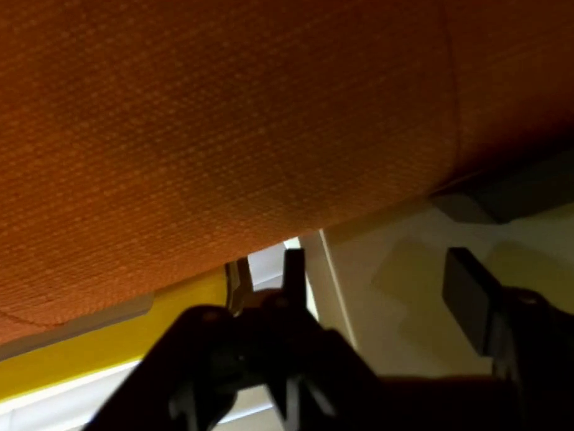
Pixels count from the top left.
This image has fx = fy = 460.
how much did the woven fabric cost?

Can't tell from a photo.

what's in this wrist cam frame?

A close-up of orange-brown woven fabric fills the top, with a yellow strip at lower left, a pale surface at right and dark gripper parts along the bottom.

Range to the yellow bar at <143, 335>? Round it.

about 22 cm

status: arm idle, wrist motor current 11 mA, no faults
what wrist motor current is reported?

The wrist motor current is reported as 11 mA.

